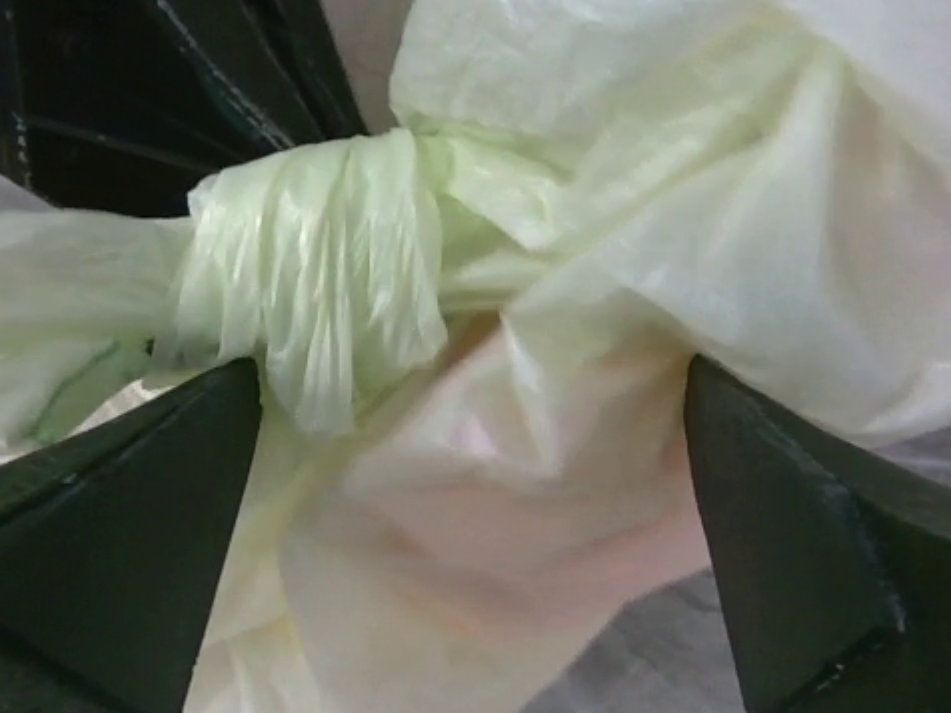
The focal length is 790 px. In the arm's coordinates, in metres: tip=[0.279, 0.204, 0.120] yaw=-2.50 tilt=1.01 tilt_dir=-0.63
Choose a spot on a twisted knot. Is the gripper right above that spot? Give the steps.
Twisted knot: at (316, 274)
Going straight down, the gripper lands at: (466, 380)
Error right in the picture ≈ -0.011 m
Error up in the picture ≈ 0.018 m
Picture right, in the arm's axes = (cos(yaw), sin(yaw)) = (cos(-2.50), sin(-2.50)) = (-0.801, -0.598)
Picture up, in the arm's axes = (-sin(yaw), cos(yaw)) = (0.598, -0.801)
Move = error right × picture right + error up × picture up = -0.011 × (-0.801, -0.598) + 0.018 × (0.598, -0.801) = (0.020, -0.008) m
New position = tip + move = (0.279, 0.204) + (0.020, -0.008) = (0.299, 0.196) m
Distance to move = √(0.020² + (-0.008)²) = 0.022 m
Lined up (within 0.02 m)? 0.022 ≥ 0.02, so no
